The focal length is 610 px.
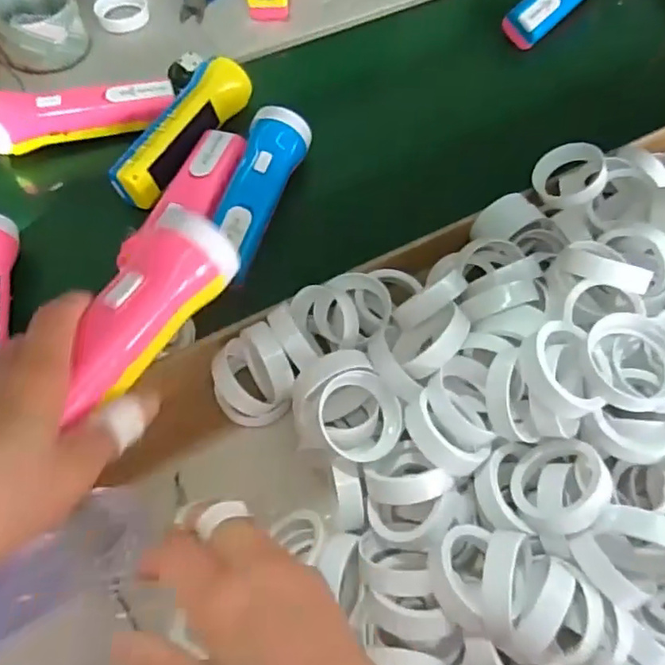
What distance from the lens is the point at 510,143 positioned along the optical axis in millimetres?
672

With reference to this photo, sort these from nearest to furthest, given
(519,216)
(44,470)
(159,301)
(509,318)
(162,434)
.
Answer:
(44,470)
(159,301)
(509,318)
(162,434)
(519,216)

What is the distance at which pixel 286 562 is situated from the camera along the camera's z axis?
0.294 metres

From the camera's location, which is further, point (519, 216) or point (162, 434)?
point (519, 216)

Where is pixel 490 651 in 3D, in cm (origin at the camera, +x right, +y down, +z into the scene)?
(8.2, 16.5, 32.2)

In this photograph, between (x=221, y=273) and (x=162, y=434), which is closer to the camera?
(x=221, y=273)

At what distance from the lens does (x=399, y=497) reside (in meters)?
0.356

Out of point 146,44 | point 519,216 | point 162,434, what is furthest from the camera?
point 146,44

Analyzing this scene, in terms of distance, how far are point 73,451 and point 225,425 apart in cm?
15.7

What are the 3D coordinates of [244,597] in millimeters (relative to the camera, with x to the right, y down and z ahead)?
(-36, 110, 262)

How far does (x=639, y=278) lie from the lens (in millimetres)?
360

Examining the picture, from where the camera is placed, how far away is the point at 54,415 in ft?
0.910

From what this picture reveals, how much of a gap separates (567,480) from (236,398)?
0.688ft

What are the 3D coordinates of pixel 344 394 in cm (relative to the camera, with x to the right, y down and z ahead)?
(0.8, 4.0, 40.0)

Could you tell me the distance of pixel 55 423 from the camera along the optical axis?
0.276m

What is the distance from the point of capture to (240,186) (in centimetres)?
50.3

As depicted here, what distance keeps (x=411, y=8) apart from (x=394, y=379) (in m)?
0.494

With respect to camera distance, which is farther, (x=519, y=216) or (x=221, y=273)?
(x=519, y=216)

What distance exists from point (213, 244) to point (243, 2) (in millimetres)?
446

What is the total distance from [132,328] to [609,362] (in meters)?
0.263

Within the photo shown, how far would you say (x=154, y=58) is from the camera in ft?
2.078

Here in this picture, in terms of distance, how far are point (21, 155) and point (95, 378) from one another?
365 millimetres

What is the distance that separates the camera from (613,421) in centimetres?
34.1
